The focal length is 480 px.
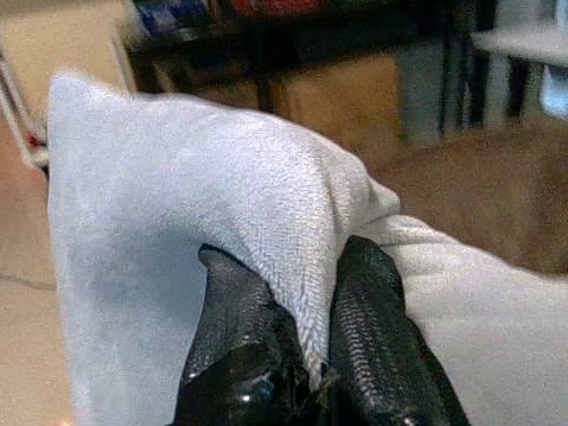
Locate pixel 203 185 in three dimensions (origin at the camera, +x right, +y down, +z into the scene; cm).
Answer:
(-1.5, -0.5, 8.9)

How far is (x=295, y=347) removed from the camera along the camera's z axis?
0.065 metres

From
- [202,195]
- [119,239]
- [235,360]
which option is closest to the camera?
[235,360]

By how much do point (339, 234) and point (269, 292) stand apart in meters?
0.015

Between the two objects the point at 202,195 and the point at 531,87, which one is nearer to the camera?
the point at 202,195

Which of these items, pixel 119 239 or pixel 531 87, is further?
pixel 531 87

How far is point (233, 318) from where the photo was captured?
6.7cm

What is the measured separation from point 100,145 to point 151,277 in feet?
0.143

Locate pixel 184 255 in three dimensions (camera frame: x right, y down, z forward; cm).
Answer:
(-2.2, 0.9, 10.2)

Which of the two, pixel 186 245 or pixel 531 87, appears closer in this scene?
pixel 186 245

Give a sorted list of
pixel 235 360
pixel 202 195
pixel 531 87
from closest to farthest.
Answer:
1. pixel 235 360
2. pixel 202 195
3. pixel 531 87

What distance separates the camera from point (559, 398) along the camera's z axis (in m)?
0.082

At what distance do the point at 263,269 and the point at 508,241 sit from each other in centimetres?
53.2

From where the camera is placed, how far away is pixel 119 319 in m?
0.126

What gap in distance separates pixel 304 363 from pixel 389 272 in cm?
2.0

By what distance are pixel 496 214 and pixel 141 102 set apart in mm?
494

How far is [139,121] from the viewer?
0.418ft

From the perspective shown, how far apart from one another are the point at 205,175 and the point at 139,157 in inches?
1.29

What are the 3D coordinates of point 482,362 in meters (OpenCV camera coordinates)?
(0.035, 0.026, 0.087)

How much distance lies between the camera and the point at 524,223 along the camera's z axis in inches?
21.01

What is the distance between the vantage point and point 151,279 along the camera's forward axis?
0.114 meters

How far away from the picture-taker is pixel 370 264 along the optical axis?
0.075 meters

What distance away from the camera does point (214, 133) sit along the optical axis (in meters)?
0.098
